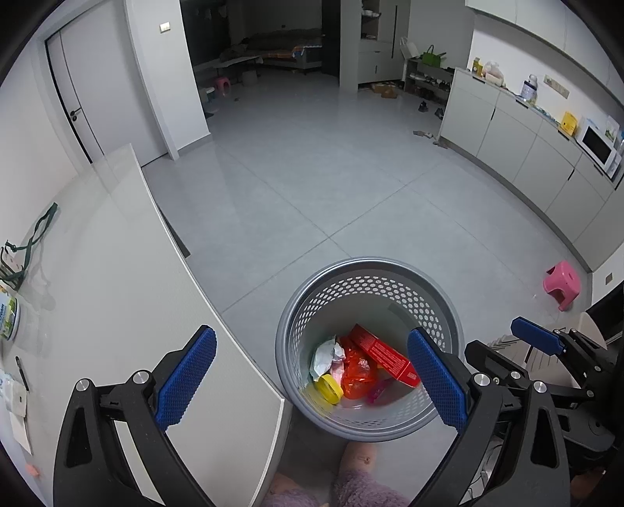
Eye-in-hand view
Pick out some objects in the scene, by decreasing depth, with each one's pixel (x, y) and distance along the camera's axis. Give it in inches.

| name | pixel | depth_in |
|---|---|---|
| pink plastic stool | [220, 83] | 120.5 |
| white crumpled wrapper | [330, 351] | 18.6 |
| yellow plastic lid | [327, 385] | 17.3 |
| red plastic bag | [360, 375] | 16.9 |
| gray plastic basket | [390, 298] | 16.0 |
| red cardboard box | [397, 366] | 13.3 |

